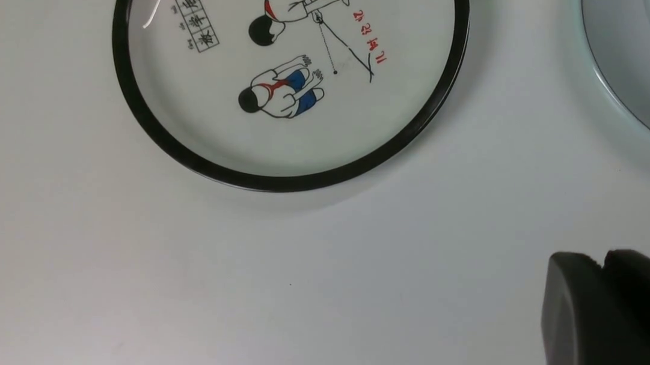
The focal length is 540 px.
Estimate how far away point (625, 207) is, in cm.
28.0
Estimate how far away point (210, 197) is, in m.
0.292
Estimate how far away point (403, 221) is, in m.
0.284
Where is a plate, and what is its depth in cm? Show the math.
Position in the image: (291, 33)
Endpoints: (115, 62), (460, 62)
Size in pixels = 460 − 115 = 345 px
Real size ≈ 18.0 cm
Distance = focal length × real size ÷ size in pixels = 540 × 18.0 ÷ 345 = 28.2 cm
